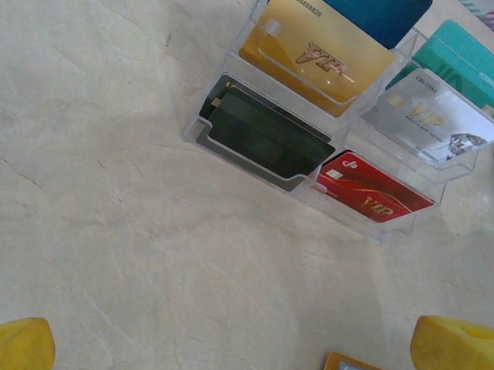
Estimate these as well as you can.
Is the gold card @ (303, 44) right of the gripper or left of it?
Right
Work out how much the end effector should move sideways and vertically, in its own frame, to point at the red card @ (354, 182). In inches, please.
Right by 3.8 inches, down by 1.3 inches
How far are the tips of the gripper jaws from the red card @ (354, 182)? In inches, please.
8.3 inches
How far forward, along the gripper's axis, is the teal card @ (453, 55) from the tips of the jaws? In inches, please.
7.2 inches
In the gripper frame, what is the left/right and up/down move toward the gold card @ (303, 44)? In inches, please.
Right by 1.8 inches, up by 2.5 inches
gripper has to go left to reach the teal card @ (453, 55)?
No
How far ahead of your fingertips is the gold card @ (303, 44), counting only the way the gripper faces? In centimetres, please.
17.6 centimetres
